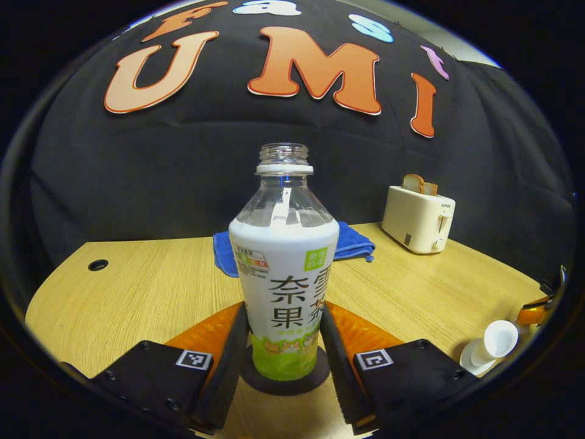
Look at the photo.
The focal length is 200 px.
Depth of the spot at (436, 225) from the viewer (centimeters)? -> Estimated at 38.8 cm.
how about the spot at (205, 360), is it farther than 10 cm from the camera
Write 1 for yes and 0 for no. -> 0
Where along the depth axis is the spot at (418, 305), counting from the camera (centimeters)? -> 23.8 cm from the camera.
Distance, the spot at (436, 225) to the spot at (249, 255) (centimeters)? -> 48.4 cm or so.
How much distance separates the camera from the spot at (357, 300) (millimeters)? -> Roughly 263 mm.
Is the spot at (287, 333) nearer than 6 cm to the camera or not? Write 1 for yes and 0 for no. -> 0
